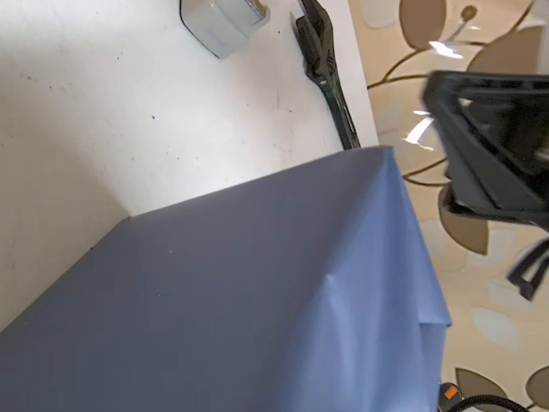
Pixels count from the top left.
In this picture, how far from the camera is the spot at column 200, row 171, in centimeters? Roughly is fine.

27 centimeters from the camera.

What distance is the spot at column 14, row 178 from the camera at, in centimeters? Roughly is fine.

Its depth is about 15 centimeters.

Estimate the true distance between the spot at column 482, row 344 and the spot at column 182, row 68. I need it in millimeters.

Roughly 692 millimeters in a straight line.

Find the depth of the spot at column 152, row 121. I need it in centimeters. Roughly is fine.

It's about 23 centimeters away.

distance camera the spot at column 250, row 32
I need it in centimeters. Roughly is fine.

29 centimeters or so.

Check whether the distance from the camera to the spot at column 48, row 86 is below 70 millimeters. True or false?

False.

